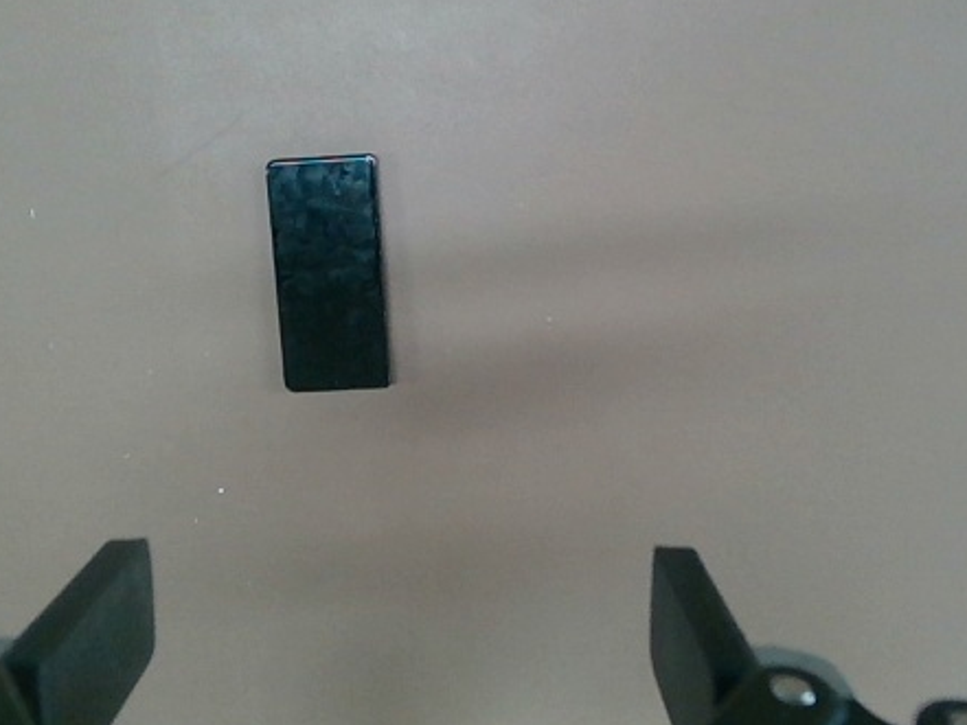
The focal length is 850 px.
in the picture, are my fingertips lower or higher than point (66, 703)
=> The fingertips are higher in the picture.
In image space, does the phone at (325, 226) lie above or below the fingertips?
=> In the 2D image, the phone at (325, 226) is above the fingertips.
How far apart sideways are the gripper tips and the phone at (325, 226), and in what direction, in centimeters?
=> Roughly 7.8 centimeters left.
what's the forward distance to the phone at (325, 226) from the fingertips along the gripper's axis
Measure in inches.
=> Looks like 15.9 inches.
